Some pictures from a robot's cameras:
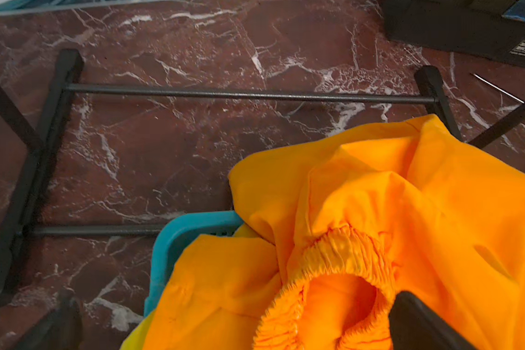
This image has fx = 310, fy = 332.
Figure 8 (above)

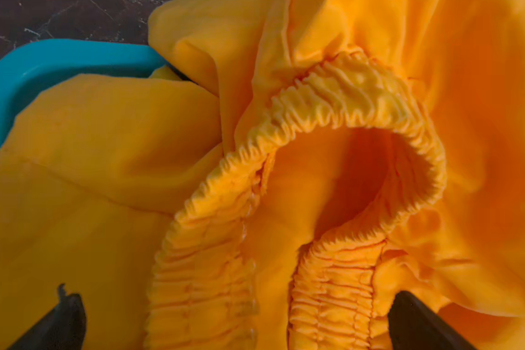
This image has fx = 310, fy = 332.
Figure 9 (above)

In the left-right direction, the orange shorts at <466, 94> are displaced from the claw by 87 mm right.
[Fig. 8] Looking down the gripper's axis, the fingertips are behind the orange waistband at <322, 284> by 92 mm.
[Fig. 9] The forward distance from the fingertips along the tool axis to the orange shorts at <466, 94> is 48 mm.
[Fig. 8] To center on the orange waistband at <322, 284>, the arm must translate right.
